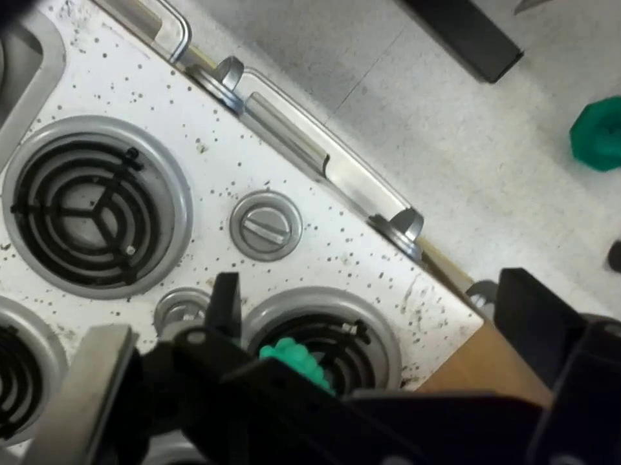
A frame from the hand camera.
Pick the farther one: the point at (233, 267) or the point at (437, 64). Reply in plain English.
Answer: The point at (437, 64), I'd say.
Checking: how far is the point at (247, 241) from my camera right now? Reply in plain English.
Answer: It's about 34.6 cm away.
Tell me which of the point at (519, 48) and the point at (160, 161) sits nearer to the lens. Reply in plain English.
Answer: The point at (160, 161) is closer.
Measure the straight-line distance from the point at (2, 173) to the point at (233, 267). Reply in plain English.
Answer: Roughly 18.0 cm.
